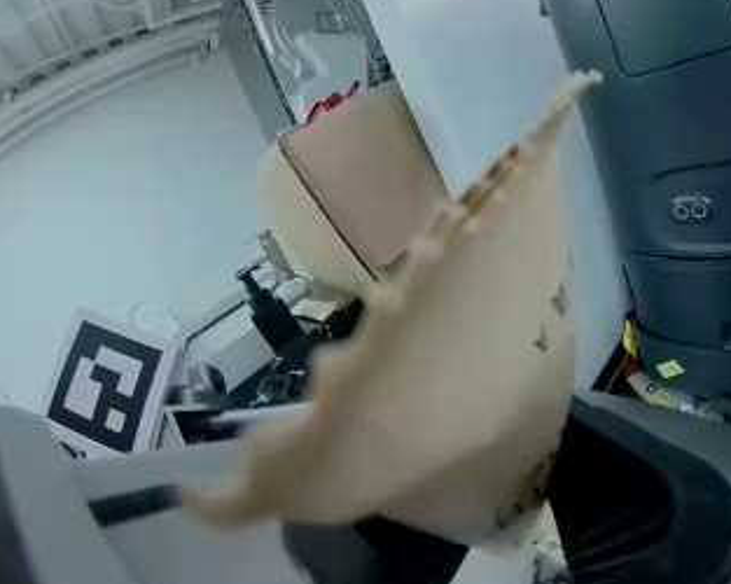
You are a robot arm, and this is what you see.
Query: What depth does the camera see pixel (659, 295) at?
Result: 43.3 centimetres
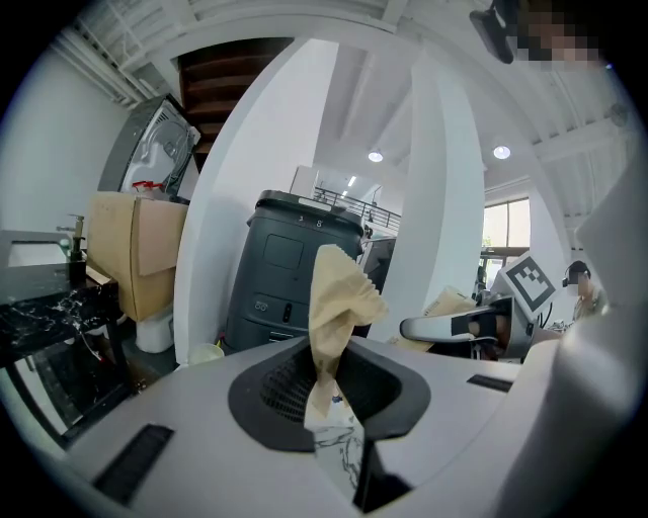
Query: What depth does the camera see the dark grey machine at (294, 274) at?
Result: 62.5 centimetres
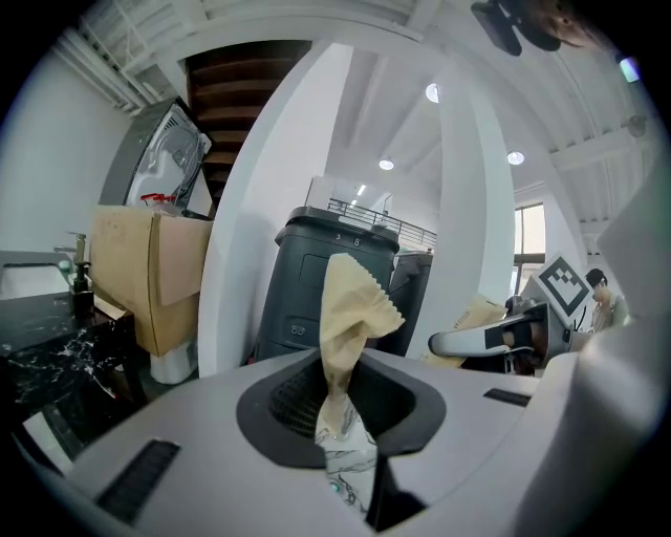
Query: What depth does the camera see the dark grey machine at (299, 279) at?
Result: 60.8 centimetres
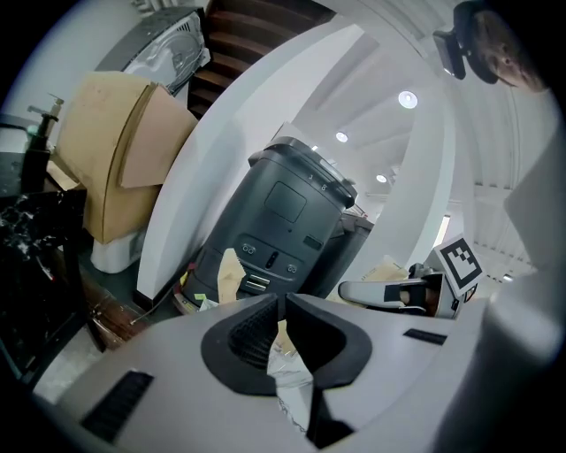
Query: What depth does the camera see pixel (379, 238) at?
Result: 53.8 centimetres
